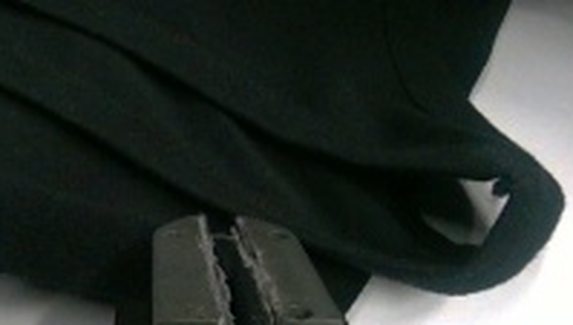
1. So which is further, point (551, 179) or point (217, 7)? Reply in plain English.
Point (217, 7) is deeper.
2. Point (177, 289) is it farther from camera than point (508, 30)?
No
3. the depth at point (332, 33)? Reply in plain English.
I'd estimate 20.5 cm.
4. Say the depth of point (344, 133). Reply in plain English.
I'd say 17.2 cm.
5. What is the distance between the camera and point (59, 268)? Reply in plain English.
I'd estimate 12.9 cm.
